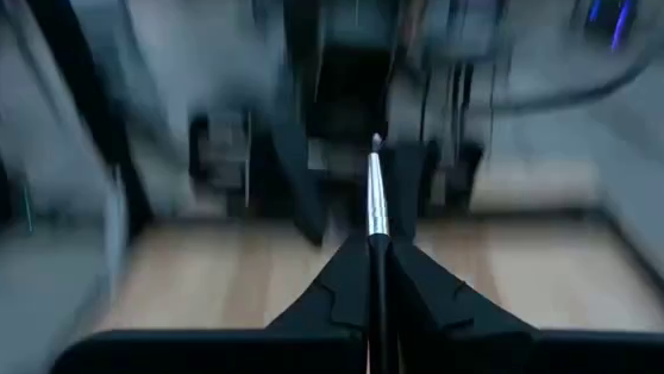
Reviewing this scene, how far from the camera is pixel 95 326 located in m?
0.498

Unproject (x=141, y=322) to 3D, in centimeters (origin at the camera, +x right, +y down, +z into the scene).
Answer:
(-24.4, 17.3, 49.8)

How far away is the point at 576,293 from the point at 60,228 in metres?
0.793

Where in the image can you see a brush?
[374, 195]

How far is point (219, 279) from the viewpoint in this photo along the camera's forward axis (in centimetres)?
55.0

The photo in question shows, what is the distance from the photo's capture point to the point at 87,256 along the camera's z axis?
606 millimetres

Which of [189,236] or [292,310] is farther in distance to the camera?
[189,236]

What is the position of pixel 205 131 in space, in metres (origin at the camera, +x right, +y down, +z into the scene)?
(-0.074, -0.033, 0.229)

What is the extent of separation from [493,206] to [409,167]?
47.1 cm

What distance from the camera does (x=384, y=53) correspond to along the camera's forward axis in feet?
0.765

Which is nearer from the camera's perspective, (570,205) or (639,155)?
(570,205)

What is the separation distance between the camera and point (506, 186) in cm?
65.4

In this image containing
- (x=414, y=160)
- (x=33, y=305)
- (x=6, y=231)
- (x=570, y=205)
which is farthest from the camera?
(x=6, y=231)

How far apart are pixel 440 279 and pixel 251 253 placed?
21.17 inches

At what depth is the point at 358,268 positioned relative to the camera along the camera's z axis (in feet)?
0.269

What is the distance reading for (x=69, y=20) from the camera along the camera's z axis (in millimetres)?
457

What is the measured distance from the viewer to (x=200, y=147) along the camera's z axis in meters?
0.230

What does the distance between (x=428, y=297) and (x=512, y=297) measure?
48.5cm
